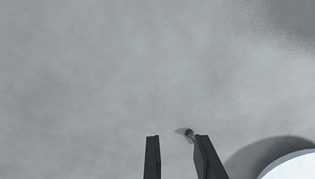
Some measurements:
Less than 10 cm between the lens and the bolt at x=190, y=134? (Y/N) N
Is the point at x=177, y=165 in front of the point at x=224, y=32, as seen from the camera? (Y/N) N
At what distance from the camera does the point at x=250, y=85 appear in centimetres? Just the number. 26.0
